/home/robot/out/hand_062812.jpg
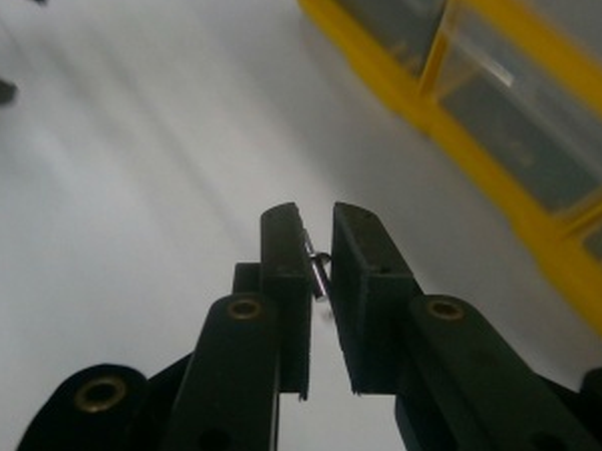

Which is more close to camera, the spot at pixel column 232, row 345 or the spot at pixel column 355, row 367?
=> The spot at pixel column 232, row 345.
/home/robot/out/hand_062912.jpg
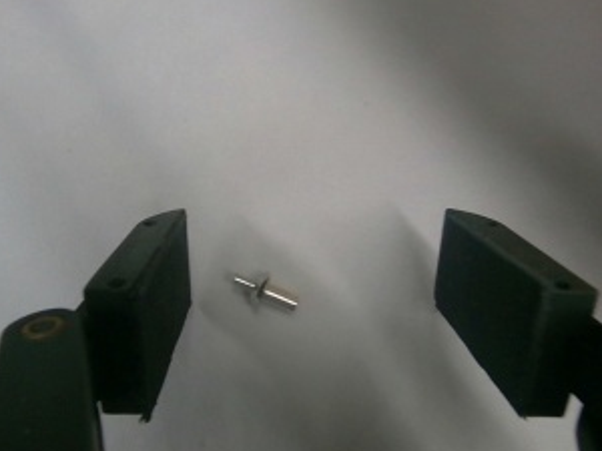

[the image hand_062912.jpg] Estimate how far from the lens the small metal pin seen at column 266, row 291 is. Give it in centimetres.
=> Around 11.4 cm.
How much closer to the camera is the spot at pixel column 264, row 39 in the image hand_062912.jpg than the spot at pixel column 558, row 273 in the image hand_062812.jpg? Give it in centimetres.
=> 13.0 cm.
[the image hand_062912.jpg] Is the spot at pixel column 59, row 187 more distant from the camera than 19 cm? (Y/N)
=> N.
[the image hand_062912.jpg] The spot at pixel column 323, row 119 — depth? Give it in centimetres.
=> Around 12.5 cm.
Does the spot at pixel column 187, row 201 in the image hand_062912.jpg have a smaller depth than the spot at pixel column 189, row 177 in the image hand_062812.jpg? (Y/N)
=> Y.
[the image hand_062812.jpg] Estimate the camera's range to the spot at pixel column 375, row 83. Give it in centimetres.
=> Around 31.6 cm.
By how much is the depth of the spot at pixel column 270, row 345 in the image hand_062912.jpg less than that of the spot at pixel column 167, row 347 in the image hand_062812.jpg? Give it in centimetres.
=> 15.5 cm.
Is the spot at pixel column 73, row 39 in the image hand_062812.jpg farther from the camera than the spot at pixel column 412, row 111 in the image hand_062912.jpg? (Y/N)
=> Y.
